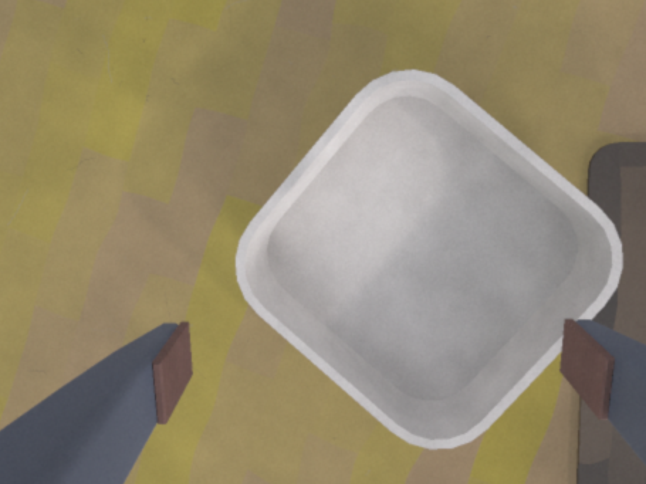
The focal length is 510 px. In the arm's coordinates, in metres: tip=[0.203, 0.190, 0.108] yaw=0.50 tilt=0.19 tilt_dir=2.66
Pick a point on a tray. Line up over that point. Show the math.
Tray: pixel (426, 259)
Where the gripper would land: (383, 282)
Offset right in the picture ≈ 0.018 m
Offset up in the picture ≈ 0.011 m
Picture right, in the arm's axes = (cos(yaw), sin(yaw)) = (cos(0.50), sin(0.50)) = (0.878, 0.479)
Picture up, in the arm's axes = (-sin(yaw), cos(yaw)) = (-0.479, 0.878)
Move = offset right × picture right + offset up × picture up = 0.018 × (0.878, 0.479) + 0.011 × (-0.479, 0.878) = (0.011, 0.018) m
New position = tip + move = (0.203, 0.190) + (0.011, 0.018) = (0.214, 0.208) m
Distance to move = √(0.011² + 0.018²) = 0.021 m
Lined up before moving (within 0.02 m)? 0.021 ≥ 0.02, so no
